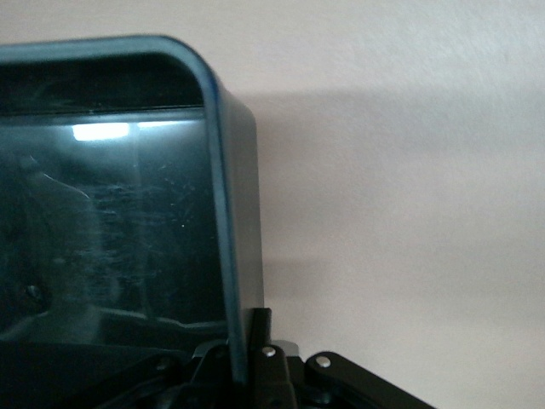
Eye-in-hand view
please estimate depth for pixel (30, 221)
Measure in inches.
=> roughly 8.2 in
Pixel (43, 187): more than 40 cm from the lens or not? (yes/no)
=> no
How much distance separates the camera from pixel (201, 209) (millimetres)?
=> roughly 198 mm
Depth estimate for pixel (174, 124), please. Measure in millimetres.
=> roughly 183 mm
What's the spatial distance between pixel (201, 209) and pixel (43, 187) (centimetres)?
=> roughly 10.1 cm
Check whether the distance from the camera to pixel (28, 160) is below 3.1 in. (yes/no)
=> no
